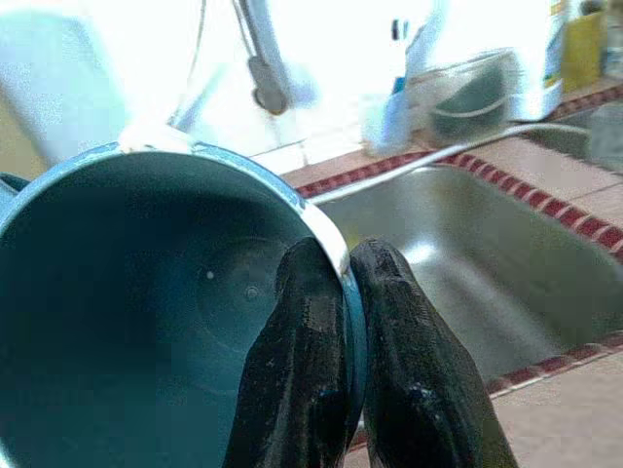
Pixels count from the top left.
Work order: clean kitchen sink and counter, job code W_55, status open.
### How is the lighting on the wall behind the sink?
The wall is very bright and looks washed out.

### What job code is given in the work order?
W_55

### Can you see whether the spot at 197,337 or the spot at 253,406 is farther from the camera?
spot at 197,337

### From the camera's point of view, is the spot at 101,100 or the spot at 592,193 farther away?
spot at 101,100

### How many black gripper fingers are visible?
Two

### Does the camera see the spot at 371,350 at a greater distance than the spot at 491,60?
No

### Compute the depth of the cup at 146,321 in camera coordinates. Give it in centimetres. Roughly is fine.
13

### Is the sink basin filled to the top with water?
No, it isn't.

